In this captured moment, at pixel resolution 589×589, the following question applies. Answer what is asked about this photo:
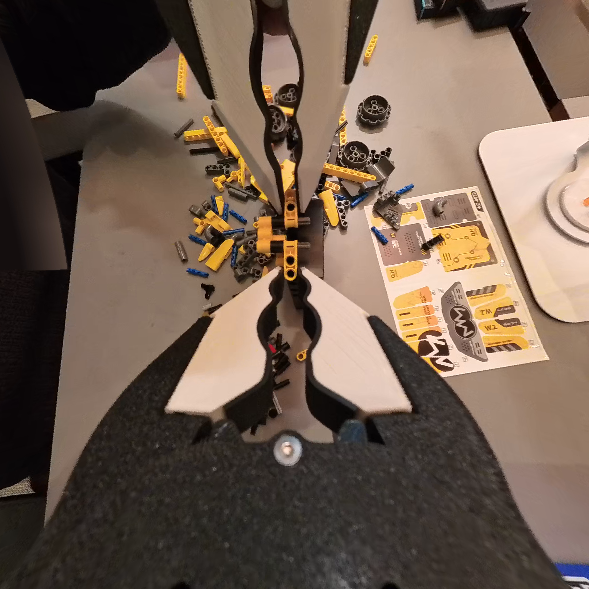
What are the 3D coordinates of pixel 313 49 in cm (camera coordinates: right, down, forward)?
(0.8, -10.3, 10.4)

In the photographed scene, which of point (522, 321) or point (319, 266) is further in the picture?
point (522, 321)

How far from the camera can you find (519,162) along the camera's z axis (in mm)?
279

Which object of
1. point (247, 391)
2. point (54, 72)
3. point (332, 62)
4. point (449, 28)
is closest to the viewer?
point (247, 391)

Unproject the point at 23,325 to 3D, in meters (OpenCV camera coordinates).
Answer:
(-0.262, 0.030, 0.239)

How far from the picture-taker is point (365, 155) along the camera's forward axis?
0.929 ft

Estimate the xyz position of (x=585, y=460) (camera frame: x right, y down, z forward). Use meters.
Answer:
(0.247, 0.141, 0.210)

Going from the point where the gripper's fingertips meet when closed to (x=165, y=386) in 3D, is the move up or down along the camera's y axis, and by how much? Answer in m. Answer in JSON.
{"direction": "down", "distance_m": 0.040}

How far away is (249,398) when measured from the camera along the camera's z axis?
67 millimetres

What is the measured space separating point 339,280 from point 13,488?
1.557 ft

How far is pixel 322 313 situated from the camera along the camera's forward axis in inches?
3.89

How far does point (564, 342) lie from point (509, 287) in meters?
0.07

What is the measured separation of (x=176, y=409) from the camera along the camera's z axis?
0.06 meters

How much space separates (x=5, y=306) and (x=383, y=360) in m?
0.33

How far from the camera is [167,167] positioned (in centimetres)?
31.0

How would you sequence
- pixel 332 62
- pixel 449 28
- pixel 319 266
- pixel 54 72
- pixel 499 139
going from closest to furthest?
pixel 332 62 → pixel 319 266 → pixel 54 72 → pixel 499 139 → pixel 449 28

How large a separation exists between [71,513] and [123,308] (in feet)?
0.87

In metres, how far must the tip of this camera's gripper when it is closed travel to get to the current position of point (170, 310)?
0.18

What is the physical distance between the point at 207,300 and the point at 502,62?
0.47m

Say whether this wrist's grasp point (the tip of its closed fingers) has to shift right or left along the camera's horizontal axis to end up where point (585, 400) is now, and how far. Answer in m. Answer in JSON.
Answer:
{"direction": "right", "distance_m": 0.260}

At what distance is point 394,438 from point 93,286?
1.094 feet

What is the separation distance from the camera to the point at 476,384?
0.754ft

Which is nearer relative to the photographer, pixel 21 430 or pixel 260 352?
pixel 260 352

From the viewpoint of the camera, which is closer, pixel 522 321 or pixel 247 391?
pixel 247 391

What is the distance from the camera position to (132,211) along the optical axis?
0.30 meters

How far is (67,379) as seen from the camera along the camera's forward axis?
252 millimetres

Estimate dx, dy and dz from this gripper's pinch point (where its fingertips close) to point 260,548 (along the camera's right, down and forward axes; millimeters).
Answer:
(-5, 55, -113)
